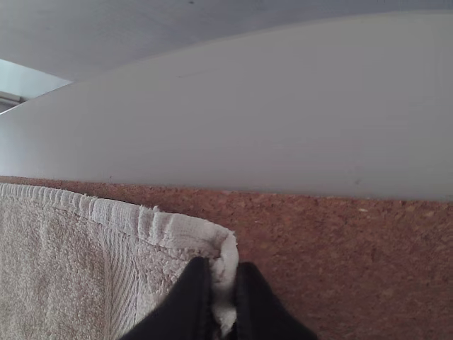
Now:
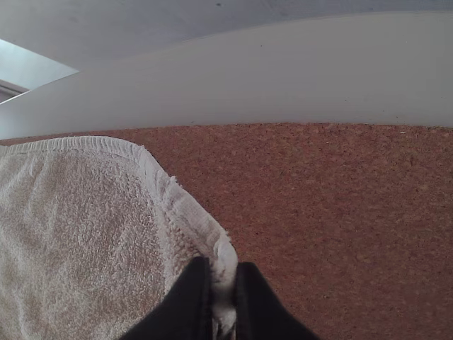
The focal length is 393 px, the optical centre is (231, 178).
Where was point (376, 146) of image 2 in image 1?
[323, 229]
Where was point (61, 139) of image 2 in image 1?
[3, 185]
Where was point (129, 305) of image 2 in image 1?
out of view
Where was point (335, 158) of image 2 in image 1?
[267, 243]
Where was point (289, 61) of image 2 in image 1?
[213, 99]
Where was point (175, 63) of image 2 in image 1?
[95, 100]
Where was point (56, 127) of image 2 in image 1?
[2, 167]
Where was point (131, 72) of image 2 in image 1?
[58, 109]
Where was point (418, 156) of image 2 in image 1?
[384, 247]
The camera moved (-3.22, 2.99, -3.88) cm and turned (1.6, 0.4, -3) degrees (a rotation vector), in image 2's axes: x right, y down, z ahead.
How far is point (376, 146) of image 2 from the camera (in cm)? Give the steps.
Same point in image 1: (323, 229)
Lens distortion: too large to triangulate
Depth by eye ≈ 14.0 cm
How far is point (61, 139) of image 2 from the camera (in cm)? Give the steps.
Same point in image 1: (3, 185)
Lens distortion: too large to triangulate
Depth by eye ≈ 25.6 cm
